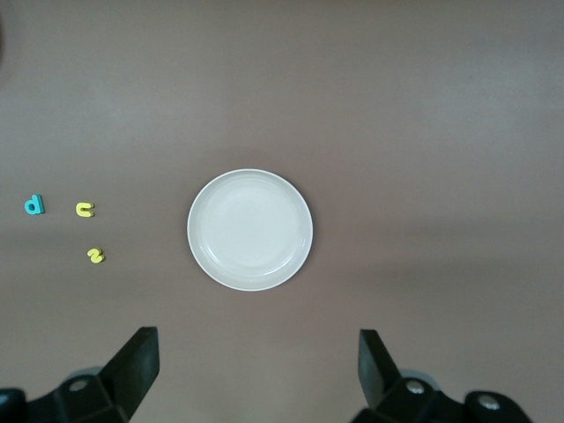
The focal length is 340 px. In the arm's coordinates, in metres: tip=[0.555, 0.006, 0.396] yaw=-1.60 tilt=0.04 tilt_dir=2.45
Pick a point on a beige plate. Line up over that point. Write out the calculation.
Beige plate: at (251, 229)
Spot straight below the gripper: (281, 213)
Gap right in the picture: about -0.049 m
Gap up in the picture: about -0.025 m
Picture right, in the arm's axes = (cos(yaw), sin(yaw)) = (cos(-1.60), sin(-1.60)) = (-0.029, -1.000)
Picture up, in the arm's axes = (-sin(yaw), cos(yaw)) = (1.000, -0.029)
Move = gap right * picture right + gap up * picture up = -0.049 * (-0.029, -1.000) + (-0.025) * (1.000, -0.029) = (-0.024, 0.050) m
New position = tip + move = (0.555, 0.006) + (-0.024, 0.050) = (0.531, 0.056) m
Length of the move = sqrt((-0.024)^2 + 0.050^2) = 0.055 m
Lined up to begin with (within 0.02 m)? 0.055 >= 0.02, so no
